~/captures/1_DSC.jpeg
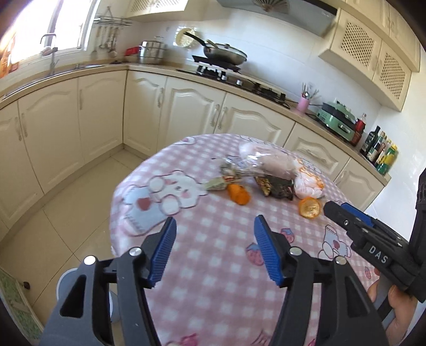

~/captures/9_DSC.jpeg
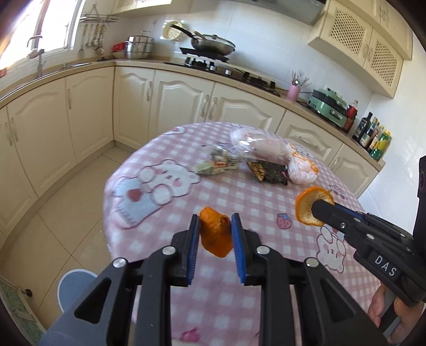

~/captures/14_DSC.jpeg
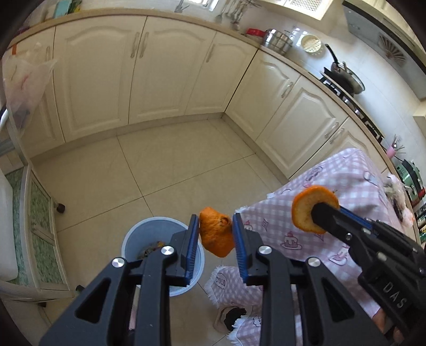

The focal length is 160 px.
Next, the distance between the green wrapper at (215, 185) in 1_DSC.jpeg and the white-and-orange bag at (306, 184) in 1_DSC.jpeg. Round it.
18 centimetres.
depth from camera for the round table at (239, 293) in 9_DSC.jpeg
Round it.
13 centimetres.
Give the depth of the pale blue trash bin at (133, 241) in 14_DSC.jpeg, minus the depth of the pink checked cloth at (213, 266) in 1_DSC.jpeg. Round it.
28 centimetres.
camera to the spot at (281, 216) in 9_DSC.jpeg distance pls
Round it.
22 centimetres.
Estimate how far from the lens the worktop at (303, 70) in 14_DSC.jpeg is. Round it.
78 centimetres.
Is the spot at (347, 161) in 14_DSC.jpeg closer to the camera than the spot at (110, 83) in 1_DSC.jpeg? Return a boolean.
True
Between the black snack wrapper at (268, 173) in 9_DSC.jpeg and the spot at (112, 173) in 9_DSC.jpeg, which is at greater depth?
The spot at (112, 173) in 9_DSC.jpeg.
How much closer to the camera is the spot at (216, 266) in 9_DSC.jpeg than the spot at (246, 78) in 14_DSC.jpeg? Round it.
98 centimetres.
